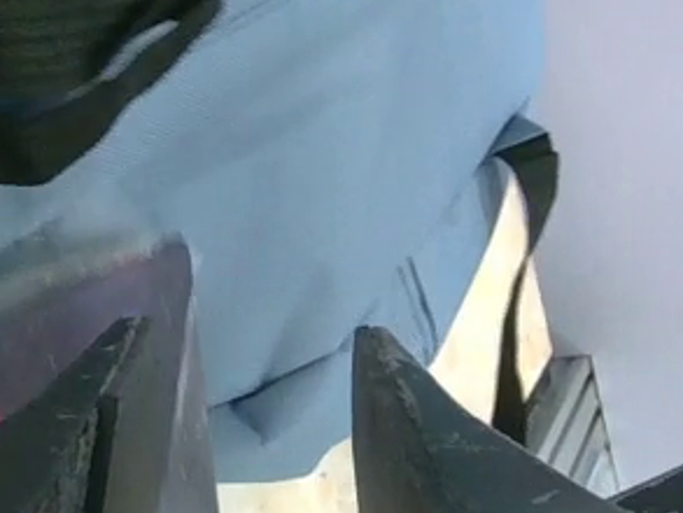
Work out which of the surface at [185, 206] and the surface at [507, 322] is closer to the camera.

The surface at [185, 206]

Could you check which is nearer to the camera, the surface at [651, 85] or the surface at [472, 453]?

The surface at [472, 453]

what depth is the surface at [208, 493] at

Around 28.5 centimetres

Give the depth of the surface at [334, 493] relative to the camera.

Around 43.1 centimetres

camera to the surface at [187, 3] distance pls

Around 20.4 centimetres

